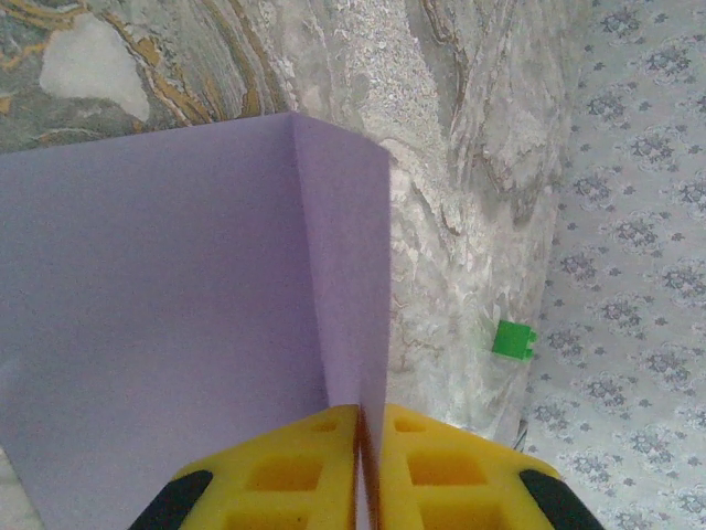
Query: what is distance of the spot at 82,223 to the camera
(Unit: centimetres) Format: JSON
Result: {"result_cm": 9.0}
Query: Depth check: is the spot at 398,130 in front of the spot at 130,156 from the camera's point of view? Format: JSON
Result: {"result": false}
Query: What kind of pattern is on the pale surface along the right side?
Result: Small grey flower clusters
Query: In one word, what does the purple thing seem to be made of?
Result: Paper
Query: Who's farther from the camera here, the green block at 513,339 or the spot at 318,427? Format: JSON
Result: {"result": "green block at 513,339"}
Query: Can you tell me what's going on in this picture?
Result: A yellow two-fingered gripper is holding the folded edge of a purple sheet above a marble-patterned surface, with a small green piece lying nearby and a floral surface to the right.
